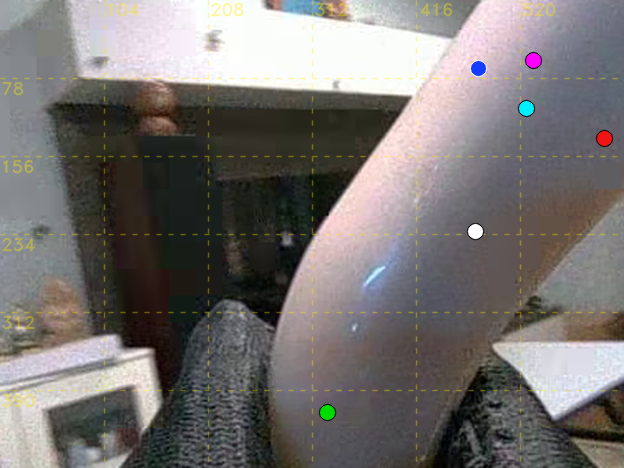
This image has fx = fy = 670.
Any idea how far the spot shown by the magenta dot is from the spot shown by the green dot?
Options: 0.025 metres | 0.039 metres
0.039 metres
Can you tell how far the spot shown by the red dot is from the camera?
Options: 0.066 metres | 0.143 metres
0.066 metres
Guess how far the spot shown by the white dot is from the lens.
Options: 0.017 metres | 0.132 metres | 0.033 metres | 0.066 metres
0.066 metres
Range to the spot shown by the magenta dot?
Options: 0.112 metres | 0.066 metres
0.066 metres
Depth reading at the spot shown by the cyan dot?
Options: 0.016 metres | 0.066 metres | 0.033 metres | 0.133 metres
0.066 metres
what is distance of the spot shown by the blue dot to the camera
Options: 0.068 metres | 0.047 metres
0.068 metres
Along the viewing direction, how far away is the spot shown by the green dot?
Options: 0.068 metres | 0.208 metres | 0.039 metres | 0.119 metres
0.068 metres
